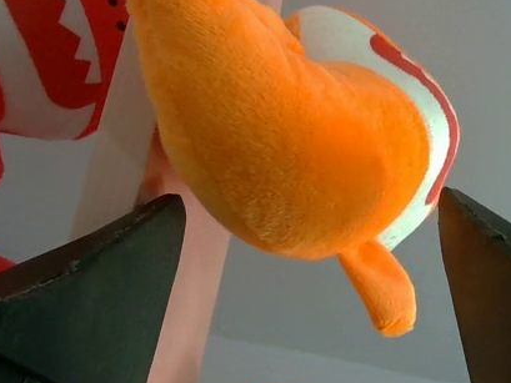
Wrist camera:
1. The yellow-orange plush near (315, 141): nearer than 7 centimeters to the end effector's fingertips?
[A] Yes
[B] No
[A] Yes
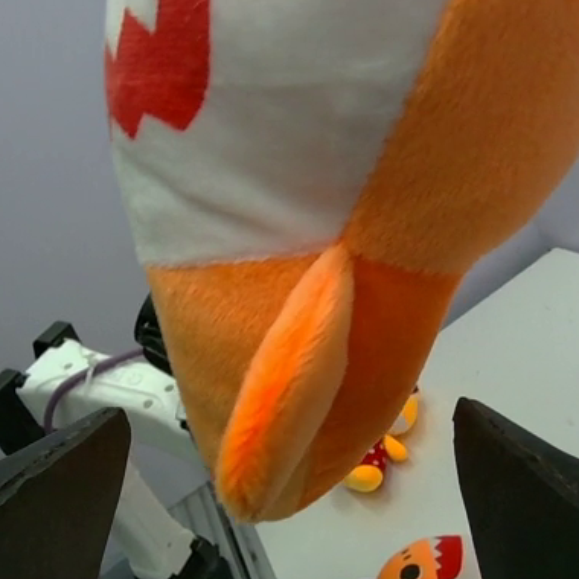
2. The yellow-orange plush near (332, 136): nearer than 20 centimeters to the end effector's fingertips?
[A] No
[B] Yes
[B] Yes
